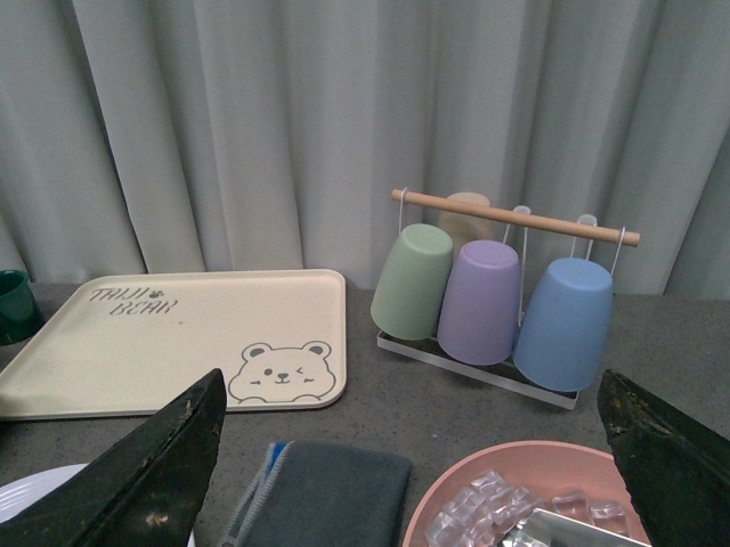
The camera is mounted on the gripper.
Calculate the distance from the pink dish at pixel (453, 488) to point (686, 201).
around 511 mm

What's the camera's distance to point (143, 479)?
around 69 mm

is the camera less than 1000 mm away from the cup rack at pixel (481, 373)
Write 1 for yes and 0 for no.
1

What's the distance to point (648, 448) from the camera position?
around 84 mm

